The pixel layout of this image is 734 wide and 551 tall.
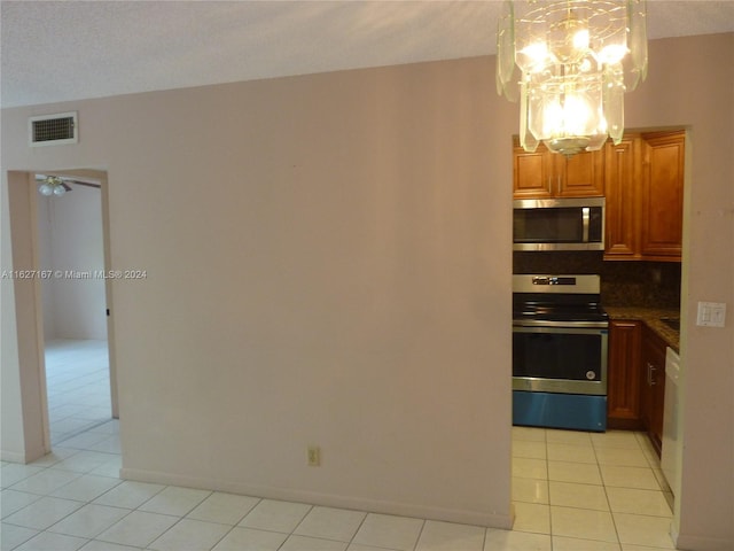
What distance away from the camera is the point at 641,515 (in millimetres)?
2740

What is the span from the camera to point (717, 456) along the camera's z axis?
94.0 inches

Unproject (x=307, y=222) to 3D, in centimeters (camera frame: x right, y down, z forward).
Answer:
(-32, -29, 281)

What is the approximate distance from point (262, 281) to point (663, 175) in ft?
9.82

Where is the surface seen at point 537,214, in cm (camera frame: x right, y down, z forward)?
(132, -48, 402)

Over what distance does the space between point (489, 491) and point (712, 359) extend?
1.23 meters

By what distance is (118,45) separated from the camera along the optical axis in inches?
90.3

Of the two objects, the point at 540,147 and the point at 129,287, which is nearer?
the point at 129,287

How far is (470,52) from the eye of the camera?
245 centimetres

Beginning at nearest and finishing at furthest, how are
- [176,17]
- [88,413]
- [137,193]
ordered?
1. [176,17]
2. [137,193]
3. [88,413]

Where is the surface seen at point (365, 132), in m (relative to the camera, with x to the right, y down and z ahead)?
(-0.01, -0.74, 2.69)

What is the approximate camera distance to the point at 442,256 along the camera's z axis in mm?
2631

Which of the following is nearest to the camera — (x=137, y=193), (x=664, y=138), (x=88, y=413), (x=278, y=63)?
(x=278, y=63)

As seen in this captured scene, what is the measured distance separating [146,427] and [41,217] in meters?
5.97

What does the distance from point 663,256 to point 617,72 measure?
2.96m

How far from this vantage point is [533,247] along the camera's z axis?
159 inches

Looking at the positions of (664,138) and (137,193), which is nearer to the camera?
(137,193)

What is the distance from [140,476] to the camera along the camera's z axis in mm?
3236

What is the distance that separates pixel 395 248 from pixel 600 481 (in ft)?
6.32

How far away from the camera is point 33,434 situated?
140 inches

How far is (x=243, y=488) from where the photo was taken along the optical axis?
3035 millimetres

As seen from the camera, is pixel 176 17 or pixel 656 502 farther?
pixel 656 502

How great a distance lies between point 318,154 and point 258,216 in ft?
1.59
